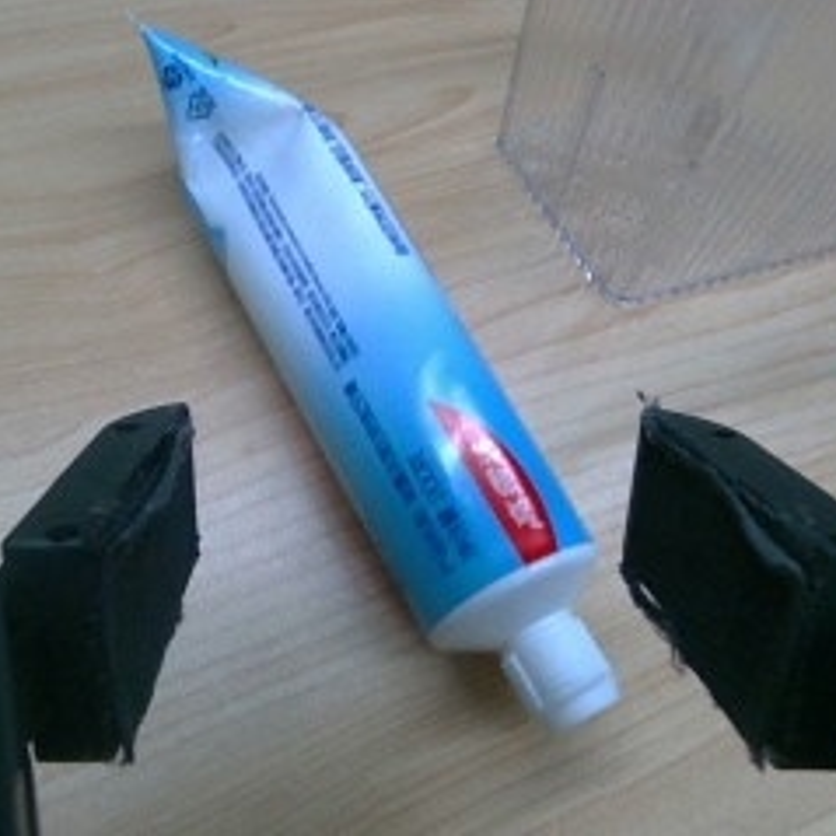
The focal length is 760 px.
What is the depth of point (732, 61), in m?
0.155
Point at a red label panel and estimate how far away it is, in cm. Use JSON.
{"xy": [498, 473], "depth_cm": 14.3}
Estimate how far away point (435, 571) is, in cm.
14.1
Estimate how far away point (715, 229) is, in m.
0.202
